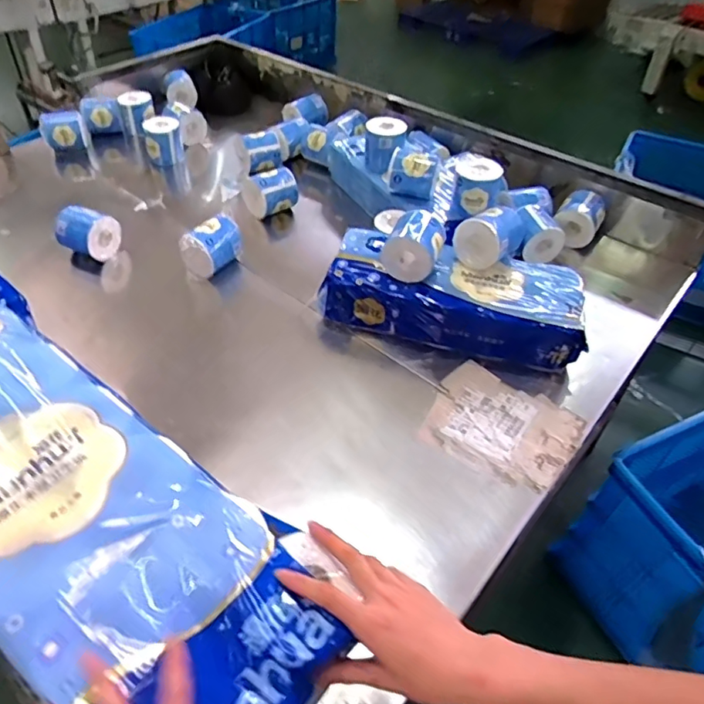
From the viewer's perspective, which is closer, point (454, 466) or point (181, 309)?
point (454, 466)

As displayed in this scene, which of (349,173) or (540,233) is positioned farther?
(349,173)

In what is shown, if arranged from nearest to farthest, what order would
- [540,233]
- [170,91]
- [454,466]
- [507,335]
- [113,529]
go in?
[113,529], [454,466], [507,335], [540,233], [170,91]

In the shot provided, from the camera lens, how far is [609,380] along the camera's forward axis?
41.75 inches

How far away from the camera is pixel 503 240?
1.048 metres

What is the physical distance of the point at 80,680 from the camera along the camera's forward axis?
0.401 meters

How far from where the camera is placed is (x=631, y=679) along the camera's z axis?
405 millimetres

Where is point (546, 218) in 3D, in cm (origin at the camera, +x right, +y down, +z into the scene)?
(45.9, -31.6, 128.9)

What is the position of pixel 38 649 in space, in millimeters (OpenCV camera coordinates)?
(-241, 228, 412)

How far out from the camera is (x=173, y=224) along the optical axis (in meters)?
1.468

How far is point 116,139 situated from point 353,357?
3.730ft

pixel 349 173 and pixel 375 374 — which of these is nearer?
pixel 375 374

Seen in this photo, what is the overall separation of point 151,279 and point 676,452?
134.4 centimetres

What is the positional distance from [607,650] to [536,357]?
764mm

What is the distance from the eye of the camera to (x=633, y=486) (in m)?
1.188

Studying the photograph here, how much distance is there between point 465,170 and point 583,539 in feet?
3.287

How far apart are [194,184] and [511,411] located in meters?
1.146

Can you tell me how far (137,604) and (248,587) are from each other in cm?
9.2

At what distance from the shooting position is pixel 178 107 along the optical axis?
1.633 metres

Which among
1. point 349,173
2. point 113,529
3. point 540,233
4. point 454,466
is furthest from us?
point 349,173

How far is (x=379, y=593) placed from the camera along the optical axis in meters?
0.466

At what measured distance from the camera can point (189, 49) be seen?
176.1 centimetres

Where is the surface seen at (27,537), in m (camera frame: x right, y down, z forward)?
(-0.287, 0.164, 0.471)
